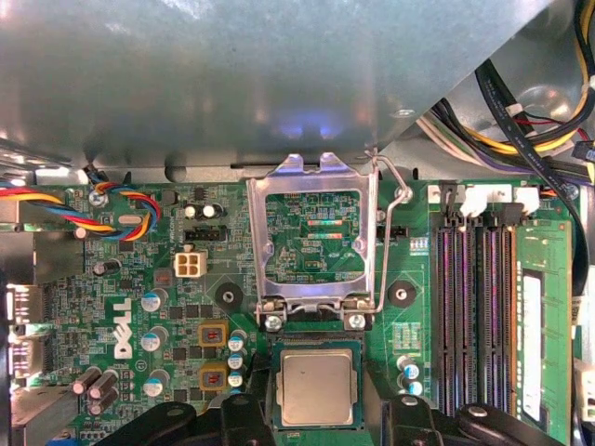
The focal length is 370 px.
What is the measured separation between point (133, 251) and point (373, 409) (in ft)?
0.38

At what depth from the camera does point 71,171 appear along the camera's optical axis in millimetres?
165

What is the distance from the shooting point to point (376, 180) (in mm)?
135

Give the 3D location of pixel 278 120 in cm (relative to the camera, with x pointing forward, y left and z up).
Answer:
(9.8, 0.5, 2.9)

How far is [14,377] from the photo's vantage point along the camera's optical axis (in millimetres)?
152

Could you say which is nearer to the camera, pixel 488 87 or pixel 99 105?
pixel 99 105

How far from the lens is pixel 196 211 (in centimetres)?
15.0

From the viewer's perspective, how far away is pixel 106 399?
6.01 inches

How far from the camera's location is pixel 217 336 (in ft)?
0.51

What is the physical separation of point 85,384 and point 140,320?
0.03 m

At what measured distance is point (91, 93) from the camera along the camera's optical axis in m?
0.08

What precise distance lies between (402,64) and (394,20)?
15 millimetres

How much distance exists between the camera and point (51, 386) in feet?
0.51

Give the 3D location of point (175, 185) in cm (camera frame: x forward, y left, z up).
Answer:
(16.0, 5.3, 1.8)

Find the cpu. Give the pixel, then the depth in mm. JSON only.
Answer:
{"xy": [316, 386], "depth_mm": 152}

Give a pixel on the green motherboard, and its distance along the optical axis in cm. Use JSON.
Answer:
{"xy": [186, 280], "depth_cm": 16.0}

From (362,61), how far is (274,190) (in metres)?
0.08

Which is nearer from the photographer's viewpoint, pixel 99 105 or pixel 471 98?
pixel 99 105

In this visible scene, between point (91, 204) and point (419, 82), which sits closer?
point (419, 82)

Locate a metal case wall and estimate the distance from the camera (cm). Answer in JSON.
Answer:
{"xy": [231, 74], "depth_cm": 6.8}
